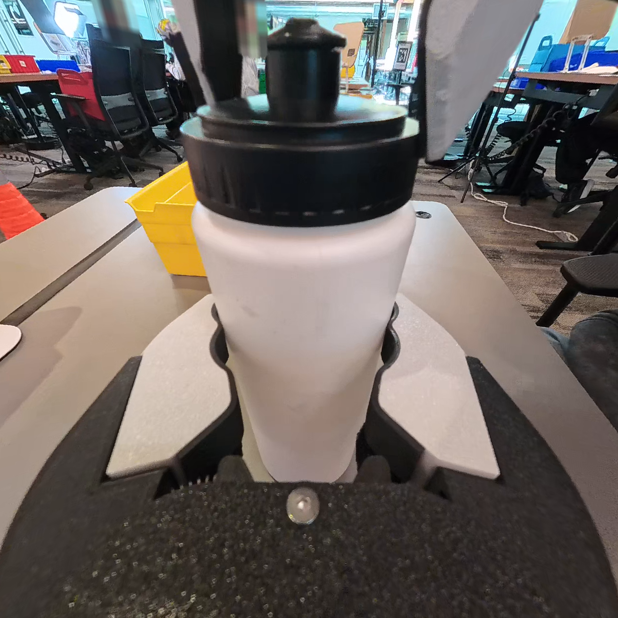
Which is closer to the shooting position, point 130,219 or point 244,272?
point 244,272

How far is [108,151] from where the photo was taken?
2.746 metres

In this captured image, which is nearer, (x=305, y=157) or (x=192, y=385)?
(x=305, y=157)

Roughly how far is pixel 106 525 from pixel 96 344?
0.292 meters

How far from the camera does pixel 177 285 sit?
35.7 cm

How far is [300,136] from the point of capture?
5.6cm

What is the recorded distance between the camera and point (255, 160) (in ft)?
0.187

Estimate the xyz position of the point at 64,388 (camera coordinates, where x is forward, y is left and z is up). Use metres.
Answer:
(0.241, 0.217, -0.071)

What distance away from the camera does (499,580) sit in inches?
1.57

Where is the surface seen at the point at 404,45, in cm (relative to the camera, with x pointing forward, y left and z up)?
(376.4, -128.7, 352.4)

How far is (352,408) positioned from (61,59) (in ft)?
14.389

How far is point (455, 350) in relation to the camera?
90 millimetres

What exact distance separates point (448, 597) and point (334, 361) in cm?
6.0

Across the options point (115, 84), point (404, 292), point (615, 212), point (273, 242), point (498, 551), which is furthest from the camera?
point (115, 84)

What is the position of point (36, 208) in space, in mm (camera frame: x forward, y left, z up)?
(2128, 2103, 772)

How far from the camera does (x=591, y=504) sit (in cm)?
18.2

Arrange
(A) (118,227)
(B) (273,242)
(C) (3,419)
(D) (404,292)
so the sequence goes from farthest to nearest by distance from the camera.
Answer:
(A) (118,227) → (D) (404,292) → (C) (3,419) → (B) (273,242)

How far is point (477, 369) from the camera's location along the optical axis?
8.3cm

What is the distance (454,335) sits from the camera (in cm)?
29.8

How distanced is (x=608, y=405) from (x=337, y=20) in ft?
15.465

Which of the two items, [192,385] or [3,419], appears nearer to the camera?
[192,385]

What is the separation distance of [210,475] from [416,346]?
0.236ft

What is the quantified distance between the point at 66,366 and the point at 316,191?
31.7 cm
